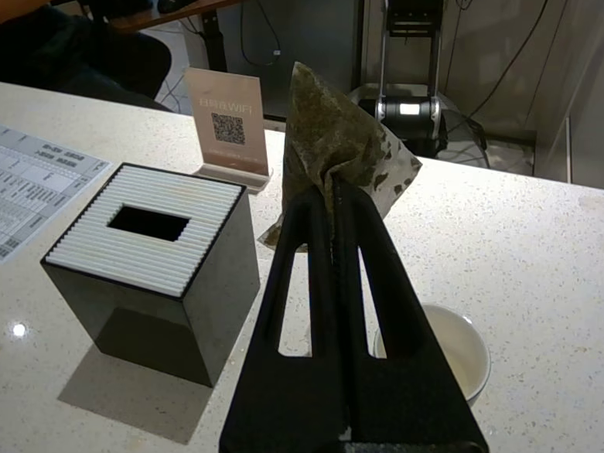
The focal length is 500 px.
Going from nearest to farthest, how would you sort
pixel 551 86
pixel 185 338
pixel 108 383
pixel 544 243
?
pixel 185 338 < pixel 108 383 < pixel 544 243 < pixel 551 86

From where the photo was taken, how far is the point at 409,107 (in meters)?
1.312

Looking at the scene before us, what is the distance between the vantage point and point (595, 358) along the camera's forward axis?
488mm

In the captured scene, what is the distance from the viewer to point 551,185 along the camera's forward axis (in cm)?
64.8

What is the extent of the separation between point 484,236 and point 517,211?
62 mm

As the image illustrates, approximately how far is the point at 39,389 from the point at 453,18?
149.3 cm

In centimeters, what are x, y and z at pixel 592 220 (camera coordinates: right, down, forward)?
(34.8, -0.7, 60.3)

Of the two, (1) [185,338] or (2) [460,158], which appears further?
(2) [460,158]

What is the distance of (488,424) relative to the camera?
455mm

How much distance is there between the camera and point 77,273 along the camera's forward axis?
403mm

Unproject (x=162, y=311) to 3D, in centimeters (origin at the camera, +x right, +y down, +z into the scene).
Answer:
(-11.4, 6.9, 40.2)

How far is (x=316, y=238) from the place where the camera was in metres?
0.112

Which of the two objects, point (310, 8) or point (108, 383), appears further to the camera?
point (310, 8)

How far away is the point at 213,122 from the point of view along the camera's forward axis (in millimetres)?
637

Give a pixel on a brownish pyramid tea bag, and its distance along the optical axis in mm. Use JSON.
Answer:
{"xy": [336, 131], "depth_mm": 122}

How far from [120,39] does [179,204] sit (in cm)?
106.2

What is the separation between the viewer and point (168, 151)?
753mm

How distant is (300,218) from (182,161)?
2.120 feet
